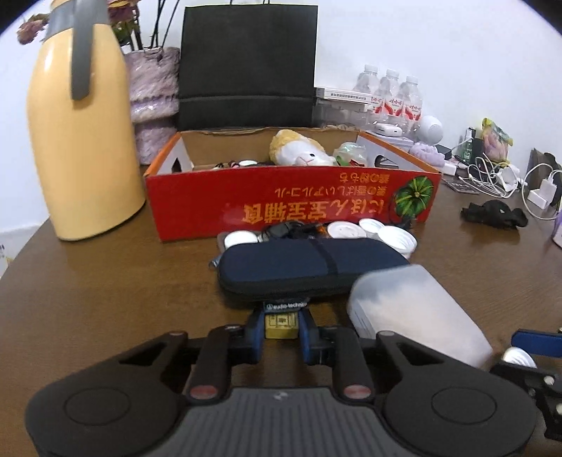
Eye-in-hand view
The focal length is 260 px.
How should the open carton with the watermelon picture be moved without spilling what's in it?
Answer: Support it from underneath and keep it level.
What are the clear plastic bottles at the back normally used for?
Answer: They are normally used to hold drinks such as water.
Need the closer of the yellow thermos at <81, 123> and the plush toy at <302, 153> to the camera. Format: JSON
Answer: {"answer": "yellow thermos"}
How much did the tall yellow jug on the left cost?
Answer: Can't tell from the photo.
